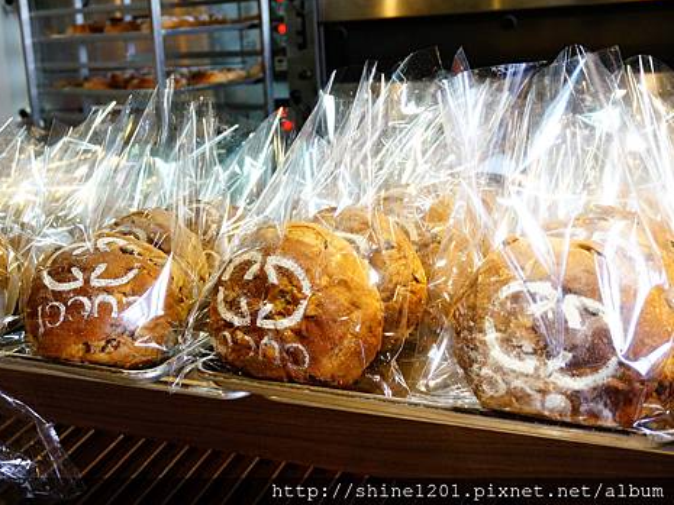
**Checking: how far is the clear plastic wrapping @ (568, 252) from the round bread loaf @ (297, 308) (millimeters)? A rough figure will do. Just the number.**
225

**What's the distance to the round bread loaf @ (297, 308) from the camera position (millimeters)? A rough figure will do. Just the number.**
1065

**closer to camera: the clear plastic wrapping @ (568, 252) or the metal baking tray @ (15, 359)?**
clear plastic wrapping

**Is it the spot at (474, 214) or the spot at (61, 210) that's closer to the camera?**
spot at (474, 214)

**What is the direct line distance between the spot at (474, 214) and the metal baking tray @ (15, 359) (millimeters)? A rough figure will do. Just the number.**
437

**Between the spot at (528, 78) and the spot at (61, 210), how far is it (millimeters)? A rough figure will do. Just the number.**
513

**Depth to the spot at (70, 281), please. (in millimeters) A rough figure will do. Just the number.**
1145

